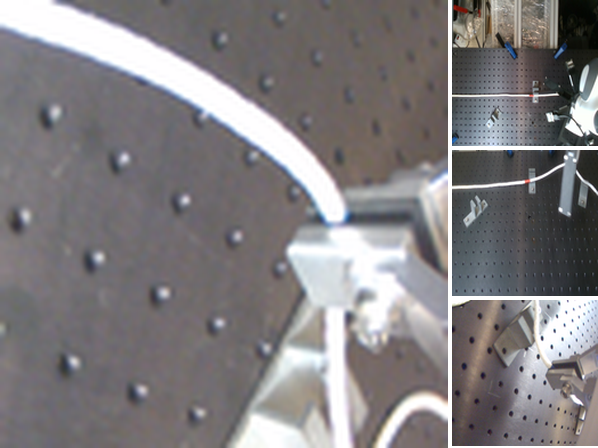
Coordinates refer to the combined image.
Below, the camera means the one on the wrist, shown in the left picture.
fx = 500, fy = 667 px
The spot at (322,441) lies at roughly 170 mm from the camera.
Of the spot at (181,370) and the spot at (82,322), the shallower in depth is the spot at (82,322).
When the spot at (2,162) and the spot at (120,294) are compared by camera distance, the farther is the spot at (120,294).
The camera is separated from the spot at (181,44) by 170 mm.
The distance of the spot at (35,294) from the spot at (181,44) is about 82 mm.
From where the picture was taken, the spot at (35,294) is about 134 mm away.
